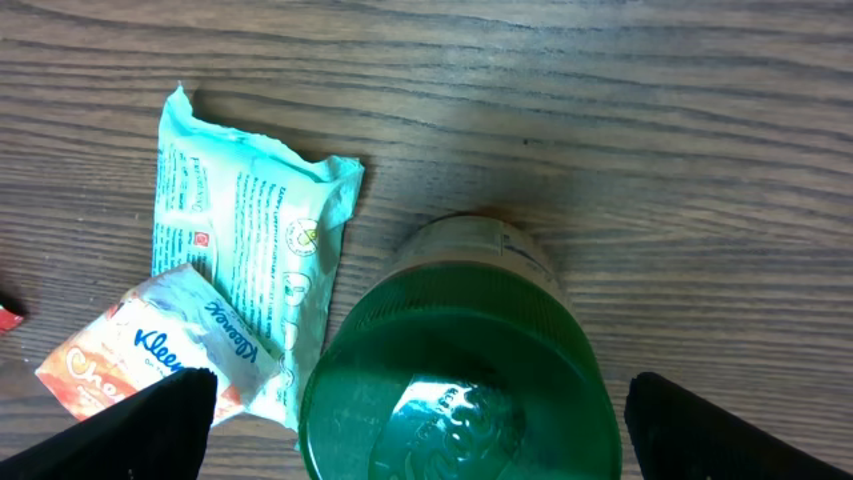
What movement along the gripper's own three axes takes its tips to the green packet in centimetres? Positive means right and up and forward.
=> -5.5, 2.3, 5.9
